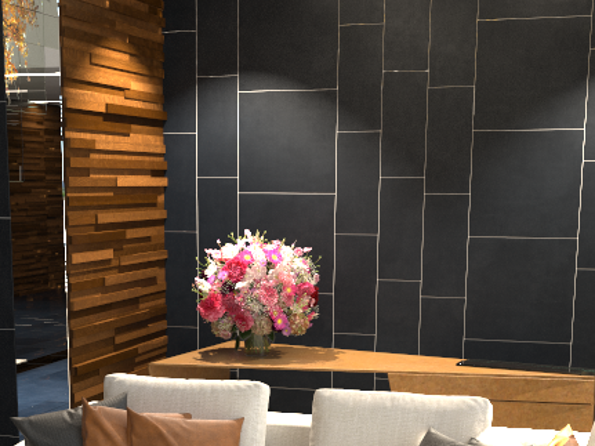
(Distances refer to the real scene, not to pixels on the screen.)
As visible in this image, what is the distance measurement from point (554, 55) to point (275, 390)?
7.80 ft

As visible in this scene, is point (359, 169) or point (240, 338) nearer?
point (240, 338)

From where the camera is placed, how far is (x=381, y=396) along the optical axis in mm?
4634

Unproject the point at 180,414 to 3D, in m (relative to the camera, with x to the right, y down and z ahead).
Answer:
(-0.47, 0.77, 4.73)

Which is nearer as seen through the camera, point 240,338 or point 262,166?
point 240,338

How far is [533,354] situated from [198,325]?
1963 millimetres

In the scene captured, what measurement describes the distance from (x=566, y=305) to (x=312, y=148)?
166 cm

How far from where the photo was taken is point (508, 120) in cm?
661

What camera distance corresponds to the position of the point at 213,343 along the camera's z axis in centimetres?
709

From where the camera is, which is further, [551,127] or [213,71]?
[213,71]

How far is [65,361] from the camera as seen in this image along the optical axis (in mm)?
5929

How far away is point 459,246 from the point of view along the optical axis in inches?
263

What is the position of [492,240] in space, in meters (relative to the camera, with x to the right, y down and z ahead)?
(1.06, 0.11, 6.64)

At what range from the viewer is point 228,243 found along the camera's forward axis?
6375 millimetres

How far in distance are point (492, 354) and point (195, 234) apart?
1.86 m

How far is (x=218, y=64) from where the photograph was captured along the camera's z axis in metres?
7.03

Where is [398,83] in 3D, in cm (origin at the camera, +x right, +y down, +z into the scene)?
(54, -73, 675)

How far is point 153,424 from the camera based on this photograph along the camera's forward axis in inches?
178

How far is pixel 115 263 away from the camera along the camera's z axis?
254 inches

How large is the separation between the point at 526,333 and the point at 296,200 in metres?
1.50

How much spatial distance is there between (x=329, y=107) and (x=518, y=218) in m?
1.22
